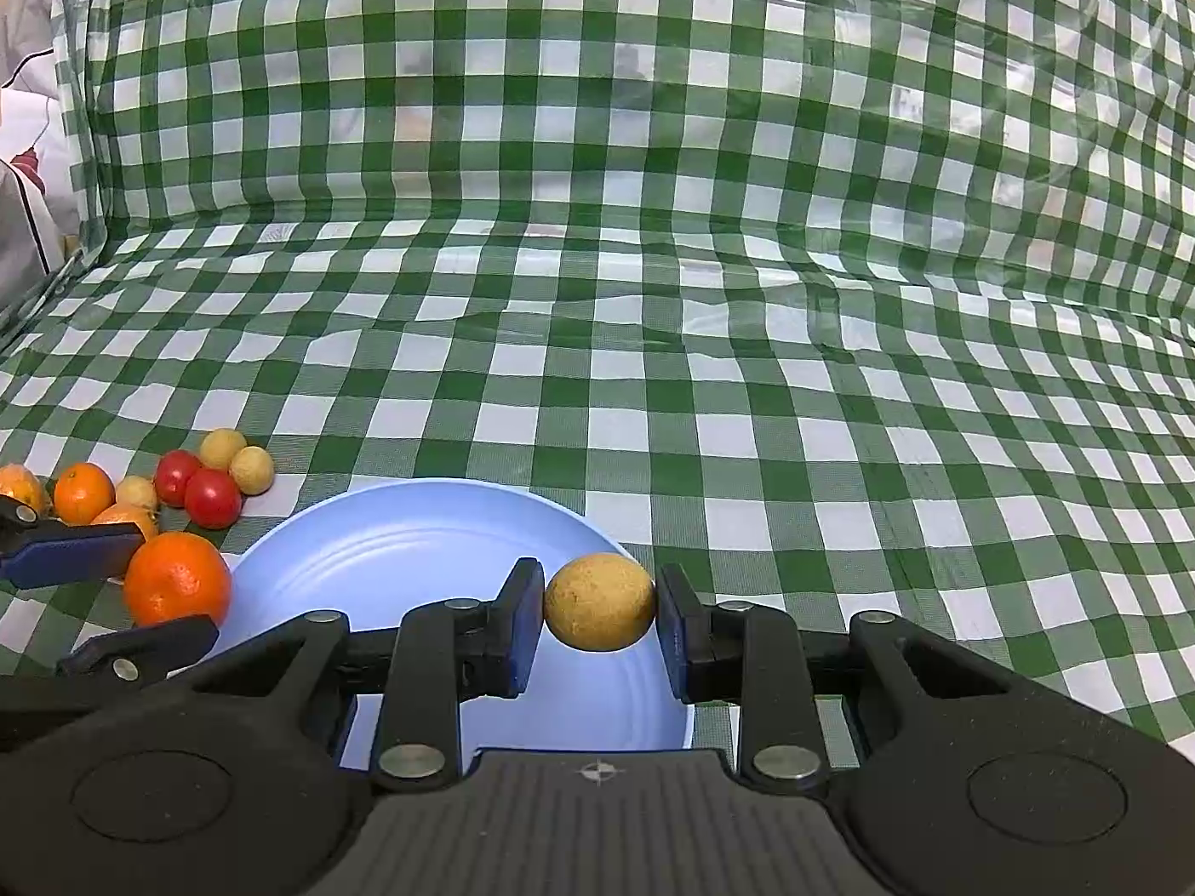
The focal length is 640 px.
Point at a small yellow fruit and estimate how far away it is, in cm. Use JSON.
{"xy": [220, 446], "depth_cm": 31.3}
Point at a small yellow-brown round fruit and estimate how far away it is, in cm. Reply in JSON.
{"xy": [598, 600], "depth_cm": 13.2}
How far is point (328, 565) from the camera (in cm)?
27.1
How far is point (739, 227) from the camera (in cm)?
55.4
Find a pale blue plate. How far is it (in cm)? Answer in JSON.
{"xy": [381, 550], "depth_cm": 28.2}
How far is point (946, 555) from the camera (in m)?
0.31
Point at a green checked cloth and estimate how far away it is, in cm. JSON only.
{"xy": [807, 224], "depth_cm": 55.2}
